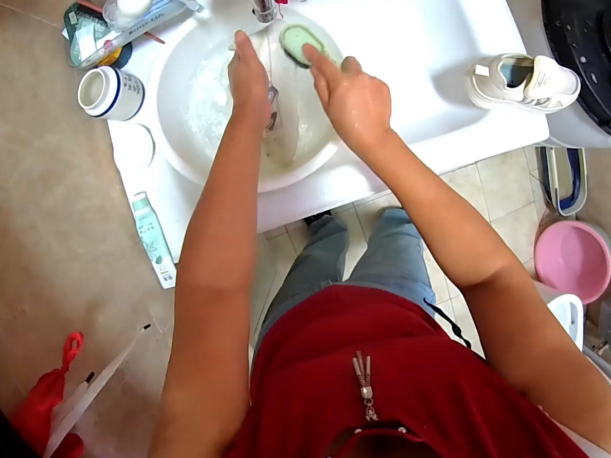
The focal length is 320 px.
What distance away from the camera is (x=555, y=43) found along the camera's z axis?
1.478ft

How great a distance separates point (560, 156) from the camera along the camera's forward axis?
1.11 m

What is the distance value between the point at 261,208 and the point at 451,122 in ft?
1.39

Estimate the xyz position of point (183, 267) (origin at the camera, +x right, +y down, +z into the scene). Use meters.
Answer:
(-0.137, 0.044, 0.333)

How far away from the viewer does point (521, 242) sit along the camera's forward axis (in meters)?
1.34

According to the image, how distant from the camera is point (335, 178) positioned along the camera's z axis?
0.53 metres

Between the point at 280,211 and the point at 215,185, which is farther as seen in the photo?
the point at 280,211

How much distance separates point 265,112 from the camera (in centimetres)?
39.4

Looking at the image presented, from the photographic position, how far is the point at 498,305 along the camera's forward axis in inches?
10.44

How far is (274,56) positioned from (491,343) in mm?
436

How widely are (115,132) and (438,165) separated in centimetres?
62.2

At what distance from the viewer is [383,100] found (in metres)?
0.35

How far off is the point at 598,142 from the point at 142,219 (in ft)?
3.59

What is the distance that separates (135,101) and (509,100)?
25.44 inches

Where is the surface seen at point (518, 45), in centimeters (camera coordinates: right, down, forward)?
(39.2, -34.9, 42.1)

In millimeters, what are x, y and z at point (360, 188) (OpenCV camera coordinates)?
(91, -66, 513)

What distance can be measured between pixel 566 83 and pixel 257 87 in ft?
1.77

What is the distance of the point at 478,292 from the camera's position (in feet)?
1.03

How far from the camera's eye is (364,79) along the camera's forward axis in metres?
0.33
